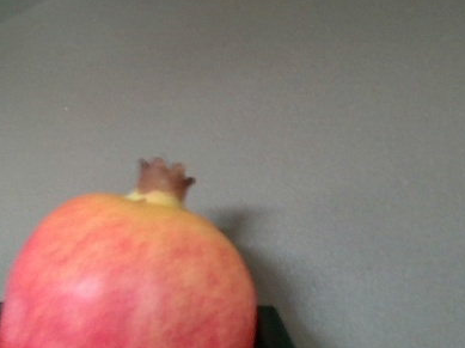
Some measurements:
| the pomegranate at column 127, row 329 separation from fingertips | 2.3 in |
